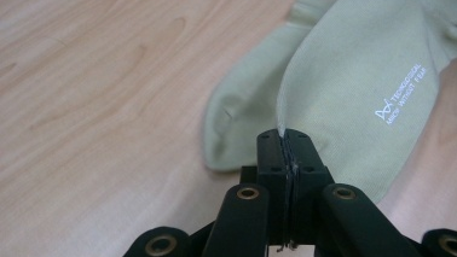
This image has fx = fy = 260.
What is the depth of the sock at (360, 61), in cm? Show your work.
True size ≈ 7.1 cm
Endpoints: (312, 31), (431, 106)
Size in the image = √((431 − 312)² + (106 − 31)²) = 141 px
Distance from the camera = focal length × true size ÷ size in the image = 260 × 7.1 ÷ 141 = 13.1 cm
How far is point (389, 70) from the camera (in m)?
0.14
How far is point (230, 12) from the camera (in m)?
0.23
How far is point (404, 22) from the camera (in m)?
0.15
